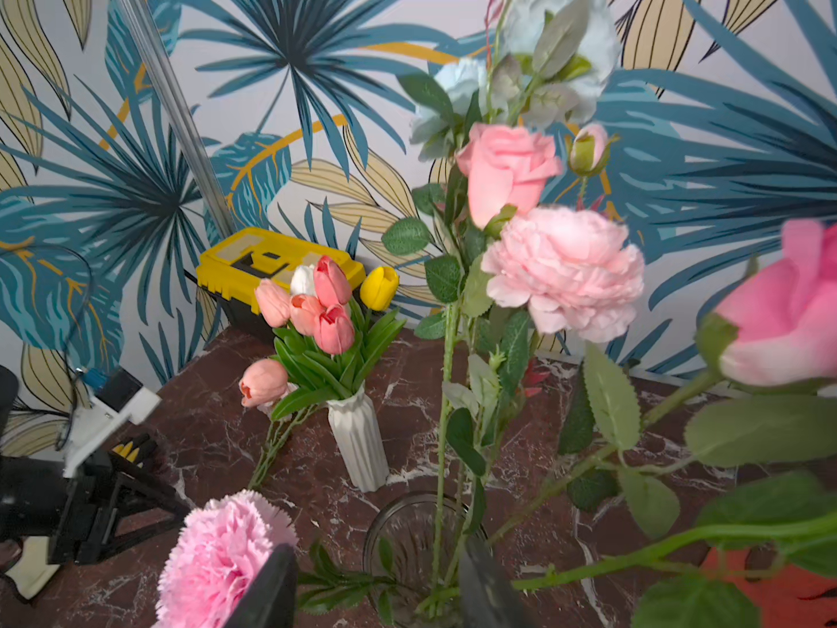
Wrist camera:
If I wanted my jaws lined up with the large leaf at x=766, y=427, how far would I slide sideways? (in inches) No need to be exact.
right: 5 inches

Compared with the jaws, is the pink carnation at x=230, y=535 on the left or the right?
left

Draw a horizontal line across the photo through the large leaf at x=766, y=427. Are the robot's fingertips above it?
no

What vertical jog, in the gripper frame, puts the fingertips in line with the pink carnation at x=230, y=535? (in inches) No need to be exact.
down: 3 inches

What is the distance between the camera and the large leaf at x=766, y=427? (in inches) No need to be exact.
5 inches

